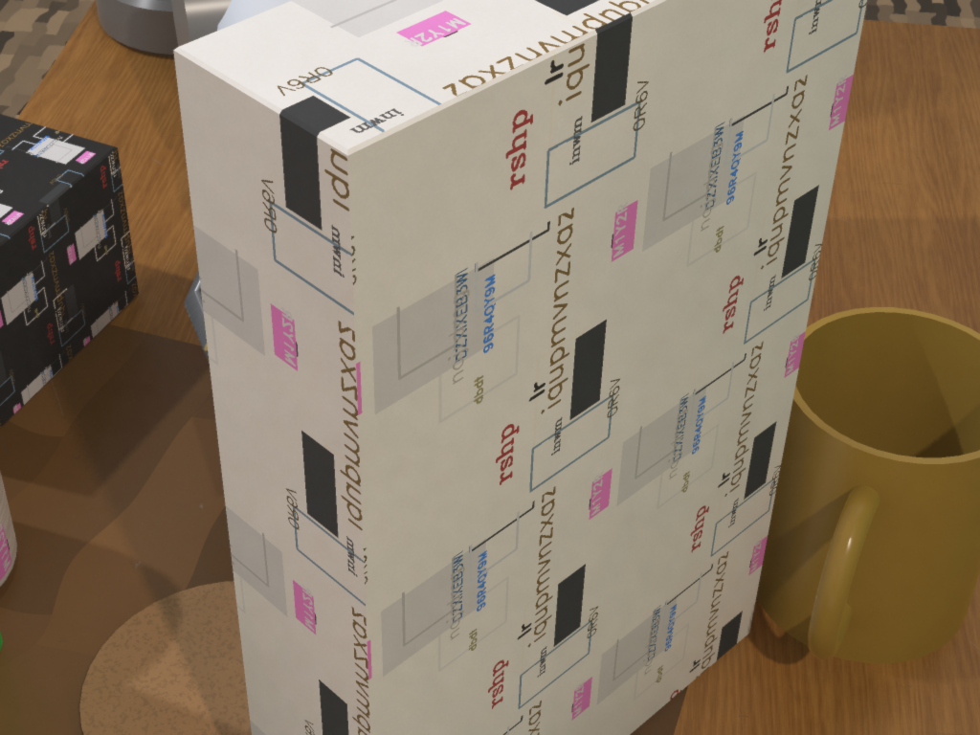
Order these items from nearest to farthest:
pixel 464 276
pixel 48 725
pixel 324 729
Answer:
1. pixel 464 276
2. pixel 324 729
3. pixel 48 725

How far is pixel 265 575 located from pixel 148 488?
0.232 m

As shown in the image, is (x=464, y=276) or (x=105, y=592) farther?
(x=105, y=592)

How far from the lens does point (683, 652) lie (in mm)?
573

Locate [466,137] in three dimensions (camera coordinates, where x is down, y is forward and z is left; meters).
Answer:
(-0.049, 0.348, 0.005)

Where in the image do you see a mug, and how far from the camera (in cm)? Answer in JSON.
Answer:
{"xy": [877, 494], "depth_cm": 54.9}

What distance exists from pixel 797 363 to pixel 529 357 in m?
0.147

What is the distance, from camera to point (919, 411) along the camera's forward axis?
2.047 ft

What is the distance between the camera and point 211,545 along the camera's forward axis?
0.640 m

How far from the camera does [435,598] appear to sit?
1.417 feet

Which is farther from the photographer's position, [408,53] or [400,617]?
[400,617]

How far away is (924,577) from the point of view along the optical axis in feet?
1.885

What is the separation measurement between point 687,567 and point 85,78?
0.521m

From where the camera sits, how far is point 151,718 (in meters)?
0.571

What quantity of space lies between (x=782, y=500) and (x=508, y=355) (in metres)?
0.217

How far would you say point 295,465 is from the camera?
0.402 meters

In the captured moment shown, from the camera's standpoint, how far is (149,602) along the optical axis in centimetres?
61.7

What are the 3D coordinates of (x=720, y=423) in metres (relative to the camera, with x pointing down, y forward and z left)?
(0.017, 0.506, -0.071)
